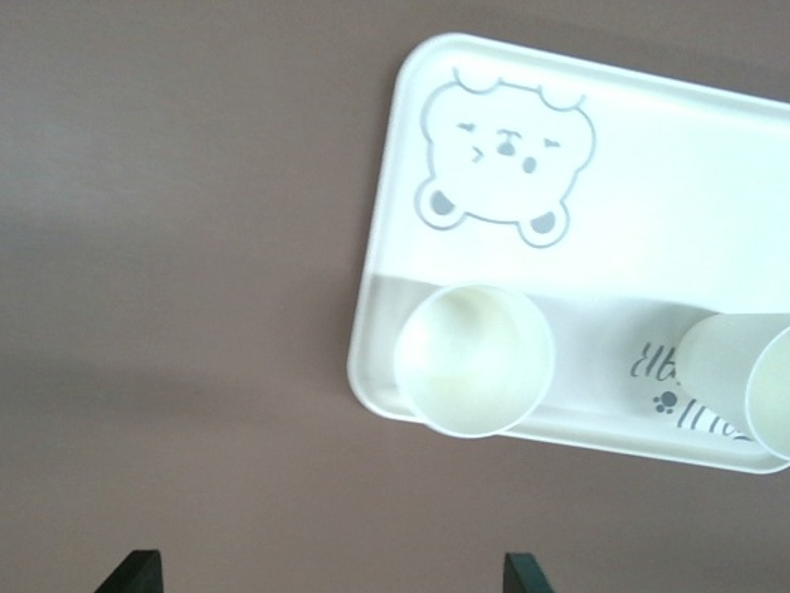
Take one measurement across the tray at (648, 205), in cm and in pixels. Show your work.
True size ≈ 22.2 cm
Opposite edges: (574, 444), (639, 73)
Apparent size = √((639 - 574)² + (444 - 73)²) = 377 px
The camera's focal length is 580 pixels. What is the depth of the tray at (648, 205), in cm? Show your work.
Distance = focal length × true size / apparent size = 580 × 22.2 / 377 = 34.2 cm
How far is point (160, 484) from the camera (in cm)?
37.0
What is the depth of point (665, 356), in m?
0.367
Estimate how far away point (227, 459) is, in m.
0.369
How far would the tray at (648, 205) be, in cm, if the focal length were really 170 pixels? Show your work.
Distance = focal length × true size / apparent size = 170 × 22.2 / 377 = 10.0 cm
